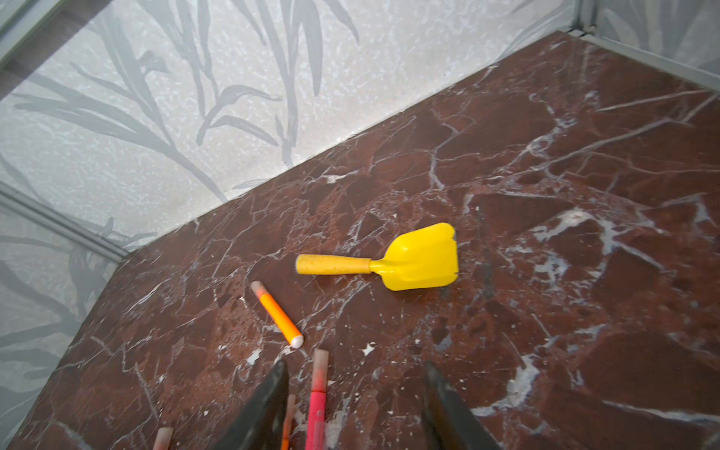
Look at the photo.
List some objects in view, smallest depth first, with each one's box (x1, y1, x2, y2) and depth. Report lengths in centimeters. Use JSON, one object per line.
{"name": "pink marker", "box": [305, 350, 329, 450], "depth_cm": 23.0}
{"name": "yellow toy shovel", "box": [296, 223, 458, 291], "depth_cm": 27.9}
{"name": "orange marker", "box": [251, 280, 304, 349], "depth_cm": 30.0}

